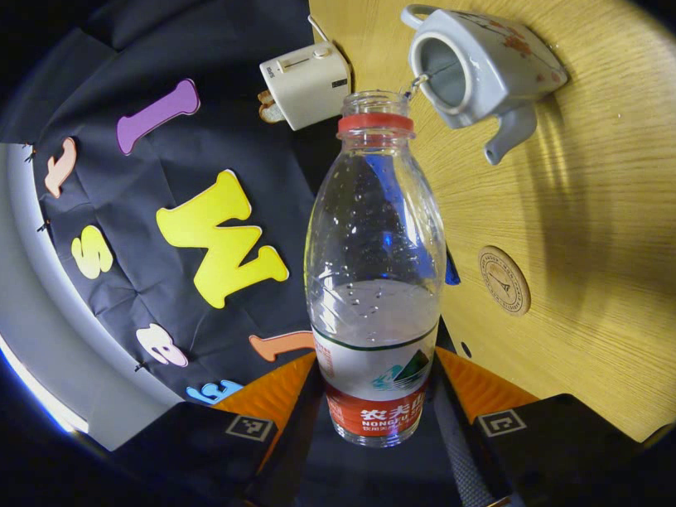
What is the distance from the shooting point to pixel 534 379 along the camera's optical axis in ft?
0.857

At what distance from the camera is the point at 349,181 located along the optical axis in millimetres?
92

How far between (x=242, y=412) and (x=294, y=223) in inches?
25.30

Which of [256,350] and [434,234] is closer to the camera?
[434,234]

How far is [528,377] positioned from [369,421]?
1.108 feet

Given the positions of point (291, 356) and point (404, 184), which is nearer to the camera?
point (404, 184)

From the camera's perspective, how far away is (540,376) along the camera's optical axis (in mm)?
245

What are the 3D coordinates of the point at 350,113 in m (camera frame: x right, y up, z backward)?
(0.003, 0.062, -0.090)

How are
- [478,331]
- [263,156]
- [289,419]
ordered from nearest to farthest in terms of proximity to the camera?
[289,419], [478,331], [263,156]

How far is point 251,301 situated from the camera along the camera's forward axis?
2.513ft

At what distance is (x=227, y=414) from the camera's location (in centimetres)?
7.3

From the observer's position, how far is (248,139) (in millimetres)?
643

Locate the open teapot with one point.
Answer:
(479,64)

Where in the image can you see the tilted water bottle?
(374,272)

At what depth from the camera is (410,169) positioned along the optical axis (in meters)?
0.092

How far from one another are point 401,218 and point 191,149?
2.560ft

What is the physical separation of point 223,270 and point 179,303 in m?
0.260

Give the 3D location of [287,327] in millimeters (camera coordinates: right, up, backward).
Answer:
(-160, -258, -780)

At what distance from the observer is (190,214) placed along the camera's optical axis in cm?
68.8
